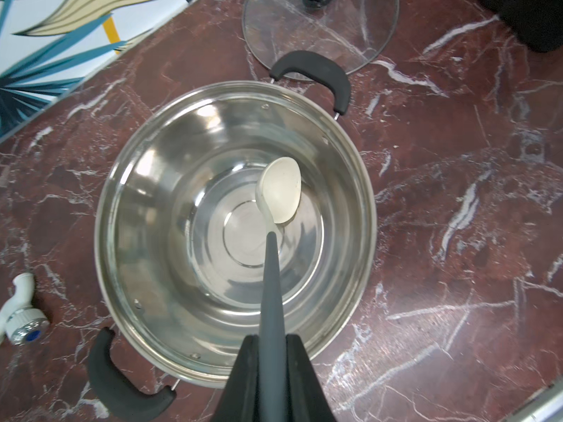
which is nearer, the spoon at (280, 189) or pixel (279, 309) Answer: pixel (279, 309)
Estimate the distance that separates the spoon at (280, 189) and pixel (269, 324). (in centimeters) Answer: 21.9 centimeters
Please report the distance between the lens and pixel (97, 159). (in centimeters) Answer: 37.2 centimeters
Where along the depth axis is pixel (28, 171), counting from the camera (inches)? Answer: 14.9 inches
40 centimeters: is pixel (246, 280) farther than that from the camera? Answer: no
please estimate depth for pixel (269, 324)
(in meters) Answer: 0.089 meters
